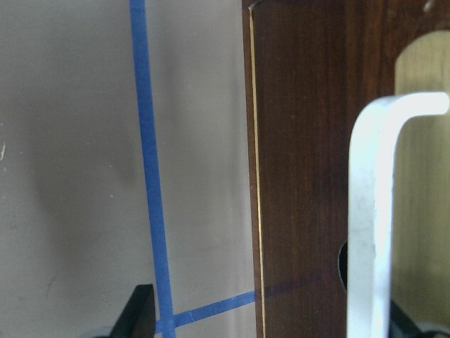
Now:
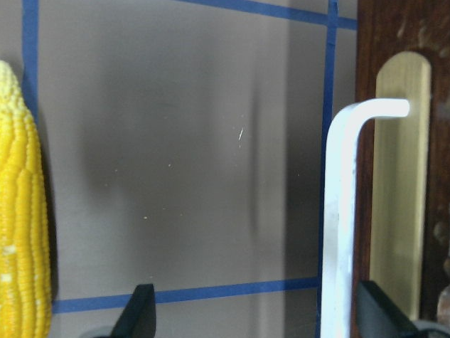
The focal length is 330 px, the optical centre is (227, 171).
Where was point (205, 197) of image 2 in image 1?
out of view
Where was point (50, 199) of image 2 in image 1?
out of view
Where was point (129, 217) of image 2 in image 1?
out of view
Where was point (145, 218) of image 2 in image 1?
out of view
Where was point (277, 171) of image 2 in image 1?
[81, 192]
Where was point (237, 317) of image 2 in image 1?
out of view
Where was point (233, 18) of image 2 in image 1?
out of view
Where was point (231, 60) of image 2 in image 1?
out of view
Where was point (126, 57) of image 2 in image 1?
out of view
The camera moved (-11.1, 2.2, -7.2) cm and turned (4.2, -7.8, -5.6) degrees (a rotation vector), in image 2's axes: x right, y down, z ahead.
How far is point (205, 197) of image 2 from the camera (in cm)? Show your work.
In image 1: out of view, so can't triangulate
Depth by eye ≈ 27.6 cm
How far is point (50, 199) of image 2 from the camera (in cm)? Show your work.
In image 1: out of view, so can't triangulate
Depth by eye ≈ 24.2 cm
